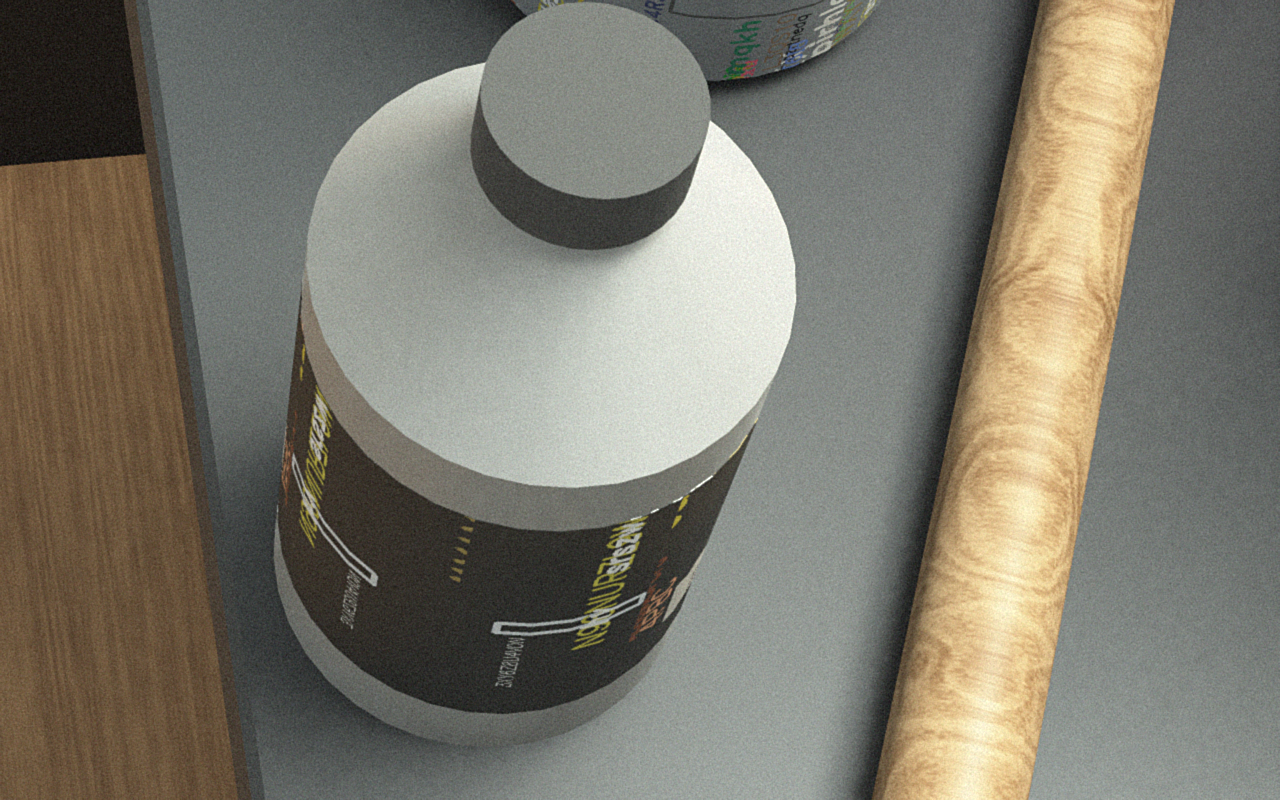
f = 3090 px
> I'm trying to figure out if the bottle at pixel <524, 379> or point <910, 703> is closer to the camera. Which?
bottle at pixel <524, 379>
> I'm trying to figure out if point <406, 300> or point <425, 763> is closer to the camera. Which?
point <406, 300>
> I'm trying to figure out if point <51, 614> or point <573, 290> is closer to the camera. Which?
point <573, 290>
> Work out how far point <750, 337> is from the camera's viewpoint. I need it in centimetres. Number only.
42.8
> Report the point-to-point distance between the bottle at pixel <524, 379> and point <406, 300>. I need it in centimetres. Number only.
1.9
